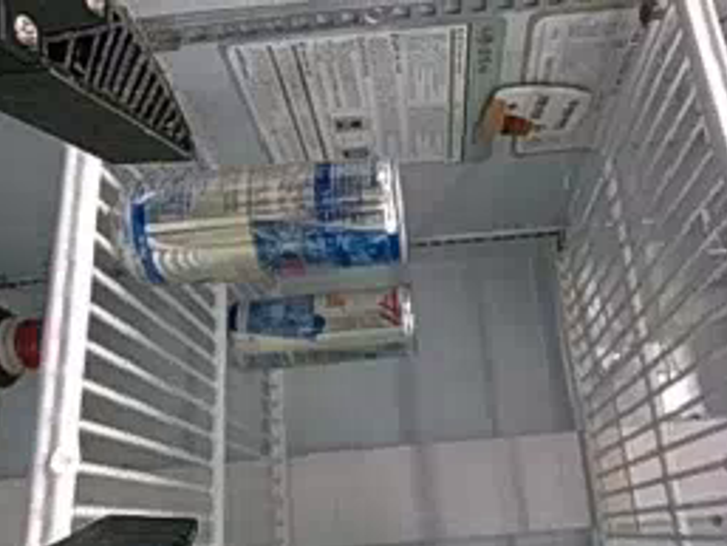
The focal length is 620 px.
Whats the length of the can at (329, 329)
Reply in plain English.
It's 12.3 centimeters long.
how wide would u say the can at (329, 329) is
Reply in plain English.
The can at (329, 329): about 4.8 centimeters.
